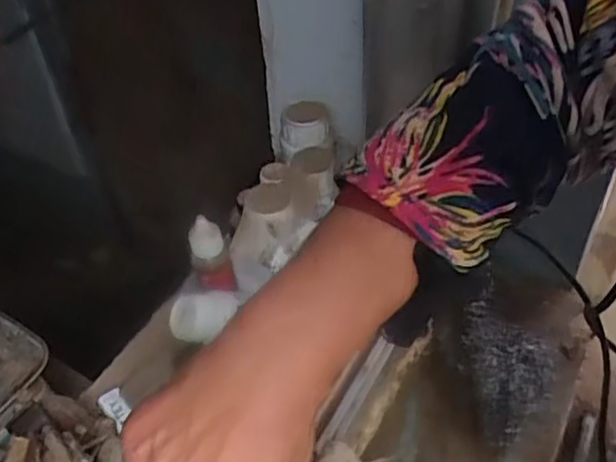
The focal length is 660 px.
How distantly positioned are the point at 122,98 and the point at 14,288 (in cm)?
85.3

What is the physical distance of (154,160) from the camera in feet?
4.958

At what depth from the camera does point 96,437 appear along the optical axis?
42.0 centimetres

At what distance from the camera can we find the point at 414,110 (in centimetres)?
30.9

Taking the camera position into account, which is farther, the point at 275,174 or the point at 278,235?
the point at 275,174

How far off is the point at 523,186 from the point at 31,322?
1995 mm

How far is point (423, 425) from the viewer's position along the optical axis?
0.448 metres

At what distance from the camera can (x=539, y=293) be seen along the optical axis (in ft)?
1.705

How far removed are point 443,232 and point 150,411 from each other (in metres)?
0.159

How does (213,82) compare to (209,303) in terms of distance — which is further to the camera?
(213,82)

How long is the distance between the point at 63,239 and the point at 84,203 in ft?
0.549

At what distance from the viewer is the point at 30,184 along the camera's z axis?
170.8 cm

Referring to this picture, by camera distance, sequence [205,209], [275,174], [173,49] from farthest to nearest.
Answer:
[205,209] > [173,49] > [275,174]

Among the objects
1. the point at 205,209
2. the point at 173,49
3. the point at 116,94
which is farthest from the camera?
the point at 205,209

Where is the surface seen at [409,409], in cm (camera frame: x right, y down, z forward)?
(7.0, 12.3, 45.3)

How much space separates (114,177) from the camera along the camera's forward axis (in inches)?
63.27

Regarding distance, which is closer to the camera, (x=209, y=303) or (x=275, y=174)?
(x=209, y=303)

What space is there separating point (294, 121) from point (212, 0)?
59.3 cm

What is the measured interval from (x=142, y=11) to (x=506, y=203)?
3.342ft

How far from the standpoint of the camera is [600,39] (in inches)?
10.89

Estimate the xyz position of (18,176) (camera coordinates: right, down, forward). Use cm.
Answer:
(-74.8, -14.2, 170.3)

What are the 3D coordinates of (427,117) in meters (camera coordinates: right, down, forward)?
(0.055, -0.052, 0.304)

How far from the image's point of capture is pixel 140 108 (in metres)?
1.390
